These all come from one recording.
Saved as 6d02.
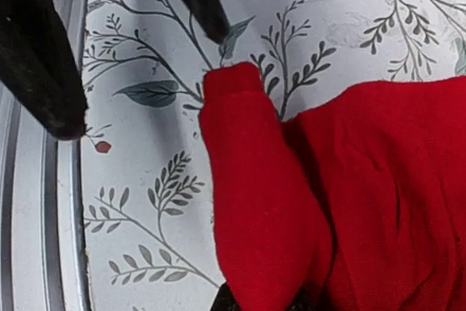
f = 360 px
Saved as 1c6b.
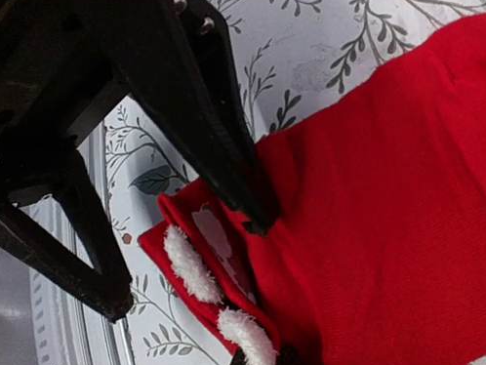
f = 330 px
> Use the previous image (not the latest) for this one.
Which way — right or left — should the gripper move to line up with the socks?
Right
